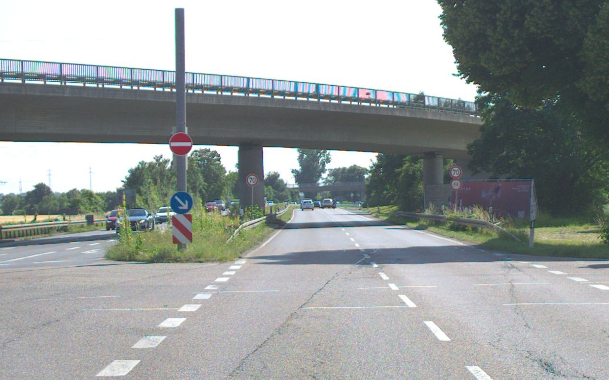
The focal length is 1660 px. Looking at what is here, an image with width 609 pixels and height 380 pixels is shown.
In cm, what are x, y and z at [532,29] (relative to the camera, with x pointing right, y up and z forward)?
(705, 494, 5149)

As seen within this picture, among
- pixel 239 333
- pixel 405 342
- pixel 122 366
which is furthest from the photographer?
pixel 239 333

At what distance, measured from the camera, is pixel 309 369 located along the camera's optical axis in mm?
15037

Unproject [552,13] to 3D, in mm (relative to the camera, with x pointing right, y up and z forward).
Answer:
(7585, 5377, 50863)

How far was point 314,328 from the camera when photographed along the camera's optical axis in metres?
20.1

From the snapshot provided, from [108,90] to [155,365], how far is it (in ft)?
202

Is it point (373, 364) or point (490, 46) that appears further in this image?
point (490, 46)

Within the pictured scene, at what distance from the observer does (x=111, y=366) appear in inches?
609

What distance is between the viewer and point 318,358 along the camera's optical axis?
16.1 metres

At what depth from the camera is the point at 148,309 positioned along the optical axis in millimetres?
23632

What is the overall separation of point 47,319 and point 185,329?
2.49m

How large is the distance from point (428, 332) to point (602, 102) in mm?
34863

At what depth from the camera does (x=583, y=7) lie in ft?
167

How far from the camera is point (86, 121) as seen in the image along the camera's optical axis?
80.2m

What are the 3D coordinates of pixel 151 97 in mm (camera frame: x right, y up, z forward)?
(-7236, 4357, 78739)

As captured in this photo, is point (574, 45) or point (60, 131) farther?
point (60, 131)

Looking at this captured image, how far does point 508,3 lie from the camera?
52.4m

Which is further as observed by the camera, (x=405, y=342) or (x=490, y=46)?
(x=490, y=46)

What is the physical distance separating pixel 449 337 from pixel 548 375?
13.3ft

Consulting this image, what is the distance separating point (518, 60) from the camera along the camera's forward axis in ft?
170

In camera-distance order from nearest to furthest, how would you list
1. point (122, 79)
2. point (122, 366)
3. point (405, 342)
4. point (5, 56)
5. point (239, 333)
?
point (122, 366) < point (405, 342) < point (239, 333) < point (5, 56) < point (122, 79)

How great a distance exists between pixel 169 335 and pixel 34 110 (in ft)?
194

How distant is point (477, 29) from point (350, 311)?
30.2 meters
